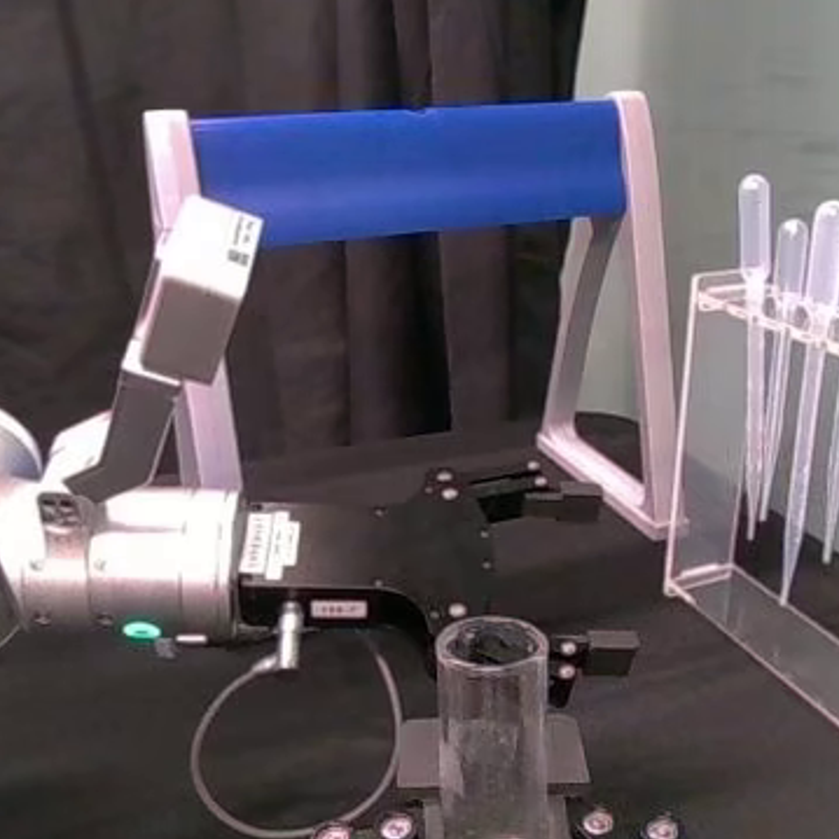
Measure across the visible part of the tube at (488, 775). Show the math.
Physical size ≈ 1.7 cm
Opposite edges: (440, 775), (545, 775)
Size in the image = 545 - 440 = 105 px
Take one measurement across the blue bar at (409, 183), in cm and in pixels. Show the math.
Physical size ≈ 6.9 cm
Opposite edges: (405, 111), (413, 232)
Size in the image = sqrt((413 - 405)^2 + (232 - 111)^2) = 121 px
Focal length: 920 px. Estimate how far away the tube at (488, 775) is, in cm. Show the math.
Distance = focal length * physical size / size in the image = 920 * 1.7 / 105 = 14.9 cm
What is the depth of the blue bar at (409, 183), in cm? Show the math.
Distance = focal length * physical size / size in the image = 920 * 6.9 / 121 = 52.5 cm
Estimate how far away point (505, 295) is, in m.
0.927
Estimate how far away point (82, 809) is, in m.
0.406
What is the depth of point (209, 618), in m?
0.349
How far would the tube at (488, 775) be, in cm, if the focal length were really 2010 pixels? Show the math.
Distance = focal length * physical size / size in the image = 2010 * 1.7 / 105 = 32.5 cm
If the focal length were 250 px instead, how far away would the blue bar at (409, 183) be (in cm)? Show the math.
Distance = focal length * physical size / size in the image = 250 * 6.9 / 121 = 14.3 cm
